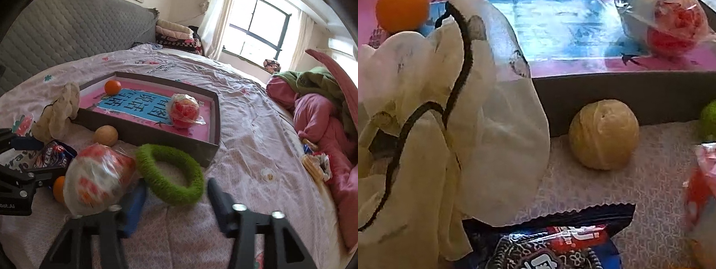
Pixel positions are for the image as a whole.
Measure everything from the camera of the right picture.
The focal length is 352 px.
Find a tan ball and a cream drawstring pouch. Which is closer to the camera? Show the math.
Tan ball: at (604, 133), depth: about 14.6 cm
Cream drawstring pouch: at (427, 159), depth: about 9.0 cm
Depths: 9.0 < 14.6
Answer: cream drawstring pouch
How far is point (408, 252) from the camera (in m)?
0.10
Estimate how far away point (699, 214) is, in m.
0.11
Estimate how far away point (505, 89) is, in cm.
9.8
